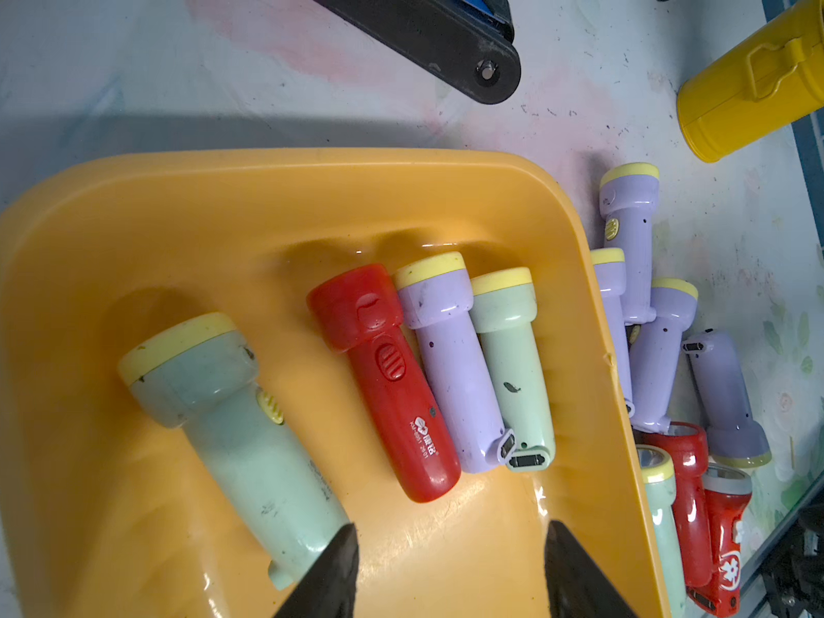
Out of the yellow pencil cup at column 776, row 78 and the lilac flashlight at column 673, row 292, the TCP is closer to the lilac flashlight.
To bring the fingertips to the red flashlight at column 354, row 303, the gripper must move 4.8 cm left, 2.2 cm up and 9.6 cm forward.
